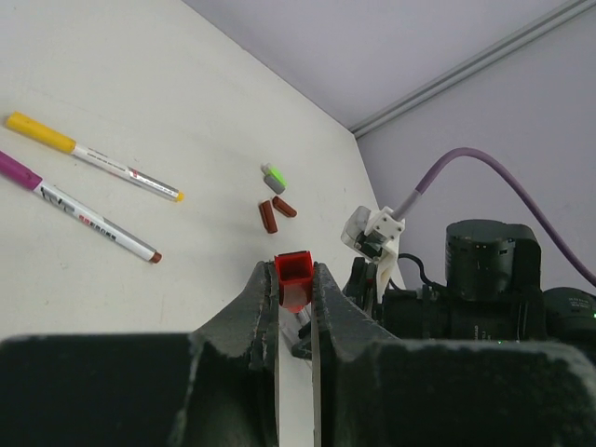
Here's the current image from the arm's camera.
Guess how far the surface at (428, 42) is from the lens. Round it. 0.72 m
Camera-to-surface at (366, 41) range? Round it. 0.68 m
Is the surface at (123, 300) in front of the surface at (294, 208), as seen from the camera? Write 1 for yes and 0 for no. 1
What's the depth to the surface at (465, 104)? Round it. 0.81 m
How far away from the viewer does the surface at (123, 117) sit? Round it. 0.34 m
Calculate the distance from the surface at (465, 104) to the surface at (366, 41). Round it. 0.29 m
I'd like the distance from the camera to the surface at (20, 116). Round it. 0.25 m
